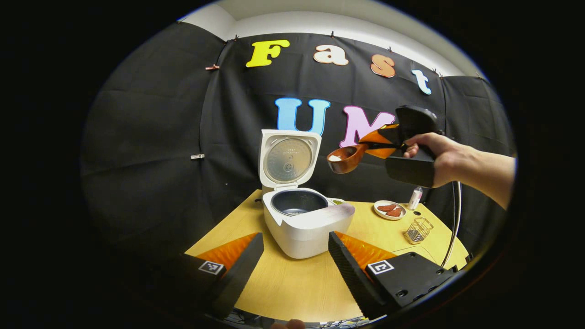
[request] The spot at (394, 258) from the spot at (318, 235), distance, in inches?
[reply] 11.6
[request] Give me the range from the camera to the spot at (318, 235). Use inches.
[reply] 13.1
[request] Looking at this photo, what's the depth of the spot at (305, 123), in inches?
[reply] 32.7
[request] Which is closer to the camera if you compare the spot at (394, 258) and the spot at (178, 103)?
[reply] spot at (394, 258)
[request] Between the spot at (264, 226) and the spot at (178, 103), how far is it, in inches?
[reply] 34.9
